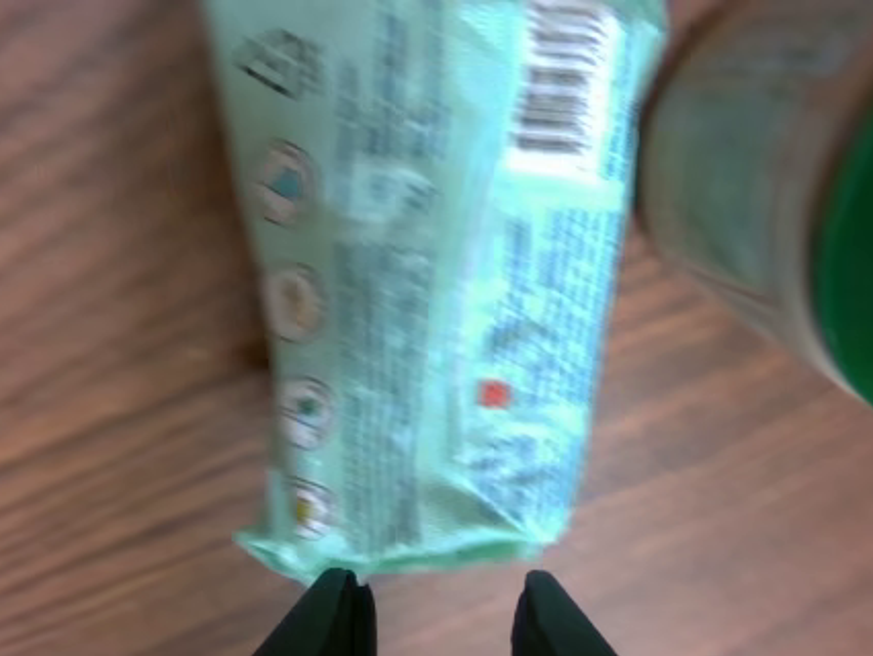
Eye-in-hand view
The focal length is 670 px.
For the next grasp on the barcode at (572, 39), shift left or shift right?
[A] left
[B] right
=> [B] right
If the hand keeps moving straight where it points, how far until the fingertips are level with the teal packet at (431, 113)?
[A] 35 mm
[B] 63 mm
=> [A] 35 mm
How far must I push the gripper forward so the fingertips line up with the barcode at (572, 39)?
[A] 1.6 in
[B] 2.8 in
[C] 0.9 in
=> [A] 1.6 in
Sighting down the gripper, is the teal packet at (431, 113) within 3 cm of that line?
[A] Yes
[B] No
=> [B] No
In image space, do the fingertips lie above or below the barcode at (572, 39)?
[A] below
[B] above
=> [A] below
